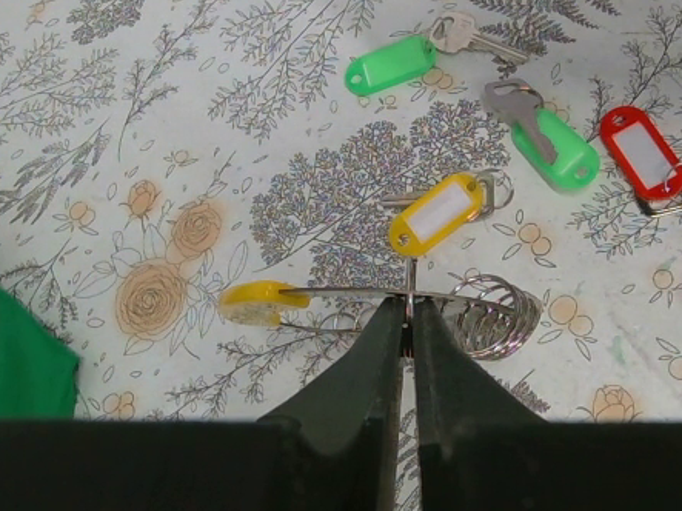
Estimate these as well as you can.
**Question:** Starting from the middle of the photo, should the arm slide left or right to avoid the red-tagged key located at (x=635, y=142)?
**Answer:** Left

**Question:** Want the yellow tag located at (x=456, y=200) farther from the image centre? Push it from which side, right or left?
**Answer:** Left

